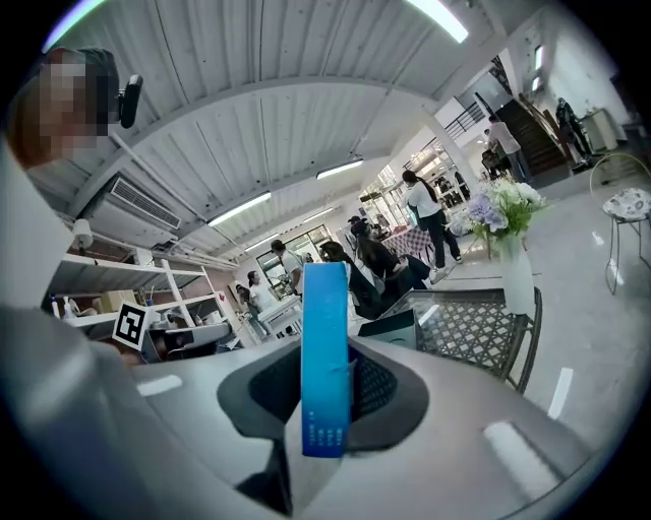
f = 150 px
Q1. Check if the point at (448, 260) is closer to camera than the point at (268, 137). True or false?
A1. false

Q2. The point at (194, 236) and the point at (412, 277): which one is nearer to the camera?
A2. point at (412, 277)

Q3. depth from camera for the point at (300, 242)
(Unit: m) Just the number.
A3. 4.49

Q4. Say the depth of the point at (429, 319). (Unit: m) Just the number.
A4. 0.52

Q5. Estimate how far from the lens the point at (353, 119) is. (Unit: m) Just the number.
A5. 2.06

